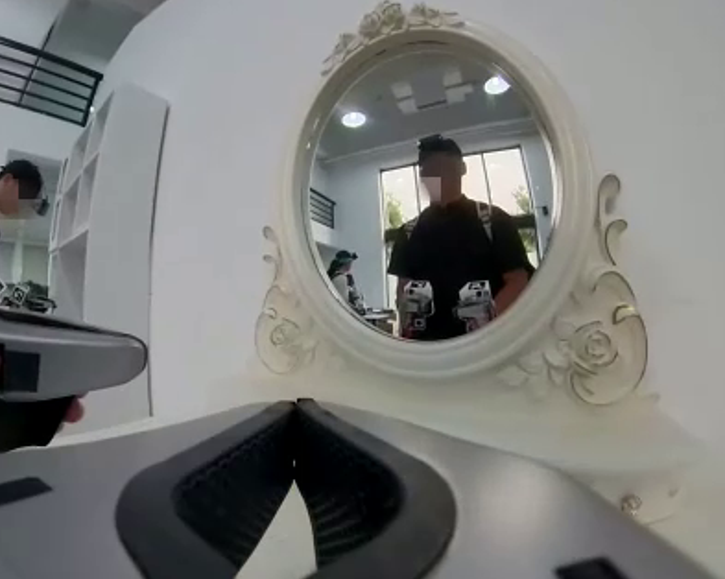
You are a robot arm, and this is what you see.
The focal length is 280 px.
Input: From the camera, how far is the spot at x=109, y=207, in cm?
Output: 69.0 cm.
Input: How far does the spot at x=327, y=295 lie from the point of view of this shot, in cm?
Output: 49.1 cm.
Input: does the spot at x=323, y=325 sit further than 90 cm away from the lens
Output: No.
Input: which one closer to camera, the spot at x=425, y=43 or the spot at x=157, y=251?
Output: The spot at x=425, y=43.
Input: Would you say the spot at x=342, y=209 sits under 100 cm away from the camera?
Output: Yes.
Input: How far is the spot at x=133, y=181 from me, looking through this camera, in cm?
Output: 76.4 cm.
Input: Length of the straight line joining the spot at x=323, y=325 and the spot at x=109, y=207, in cm?
Output: 89.3 cm.
